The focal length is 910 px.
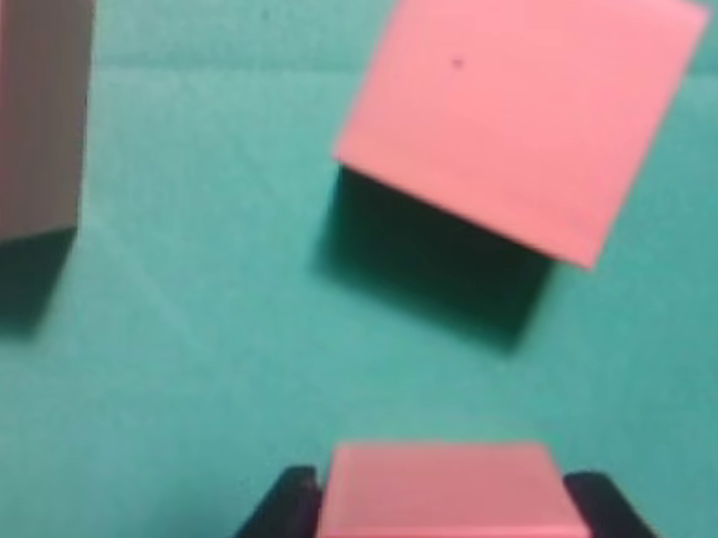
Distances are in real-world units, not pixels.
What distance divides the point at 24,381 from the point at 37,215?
0.028m

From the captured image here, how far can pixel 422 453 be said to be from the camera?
12.2 cm

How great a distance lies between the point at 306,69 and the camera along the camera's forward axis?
12.1 centimetres

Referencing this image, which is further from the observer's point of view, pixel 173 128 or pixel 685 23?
pixel 173 128

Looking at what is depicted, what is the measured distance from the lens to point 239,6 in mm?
120

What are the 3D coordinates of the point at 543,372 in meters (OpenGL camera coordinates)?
(0.026, -0.015, -0.125)

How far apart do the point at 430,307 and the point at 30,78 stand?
0.056 meters

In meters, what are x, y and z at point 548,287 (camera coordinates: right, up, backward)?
(0.026, -0.003, -0.124)

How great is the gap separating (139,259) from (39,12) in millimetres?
35

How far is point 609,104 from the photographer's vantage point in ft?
0.303

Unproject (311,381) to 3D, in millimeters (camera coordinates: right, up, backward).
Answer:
(-6, -16, -126)

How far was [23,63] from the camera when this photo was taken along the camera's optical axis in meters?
0.101

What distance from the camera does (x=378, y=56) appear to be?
0.305 ft

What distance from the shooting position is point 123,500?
0.129m

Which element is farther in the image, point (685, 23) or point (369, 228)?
point (369, 228)

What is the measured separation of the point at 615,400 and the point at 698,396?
12mm

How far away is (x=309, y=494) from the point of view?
0.110 meters

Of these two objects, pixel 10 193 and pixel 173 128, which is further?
pixel 173 128

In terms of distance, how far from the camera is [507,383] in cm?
12.6

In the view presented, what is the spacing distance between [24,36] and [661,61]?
67 millimetres
